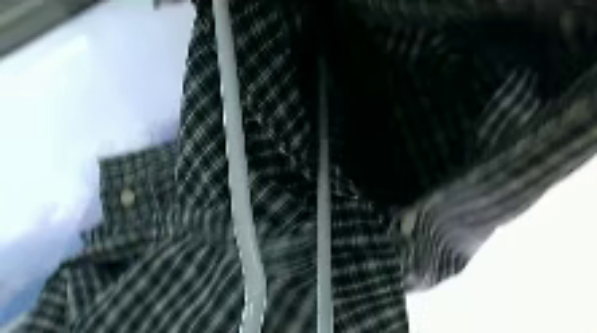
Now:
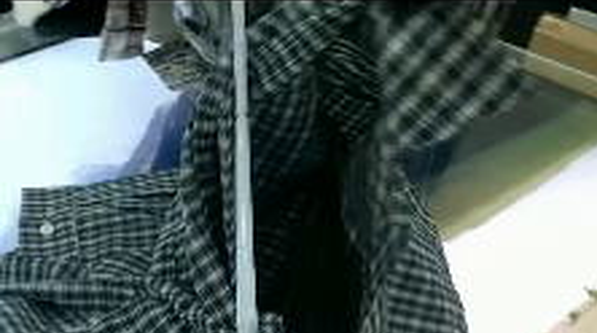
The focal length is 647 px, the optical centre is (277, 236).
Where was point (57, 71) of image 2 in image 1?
[114, 34]
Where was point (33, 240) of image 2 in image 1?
[116, 211]
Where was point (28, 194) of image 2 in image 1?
[105, 166]
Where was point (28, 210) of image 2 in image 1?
[107, 182]
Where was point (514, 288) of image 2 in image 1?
out of view
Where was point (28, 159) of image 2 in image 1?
[99, 128]
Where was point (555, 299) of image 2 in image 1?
out of view
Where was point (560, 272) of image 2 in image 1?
out of view
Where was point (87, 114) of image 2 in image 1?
[149, 74]
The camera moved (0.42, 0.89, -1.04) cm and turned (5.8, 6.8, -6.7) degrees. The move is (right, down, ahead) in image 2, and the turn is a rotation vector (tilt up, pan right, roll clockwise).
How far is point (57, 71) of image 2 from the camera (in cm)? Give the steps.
In image 1: (114, 34)
Lens distortion: small
Corrected for the turn = (114, 34) rotated by (-5.8, -6.8, 6.7) degrees = (57, 76)
Parallax in y = 76 − 71 = 5 px, too small to triangulate
Depth ≈ 79.5 cm
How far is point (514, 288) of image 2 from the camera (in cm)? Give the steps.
In image 1: out of view, so can't triangulate
Depth ≈ 58.4 cm
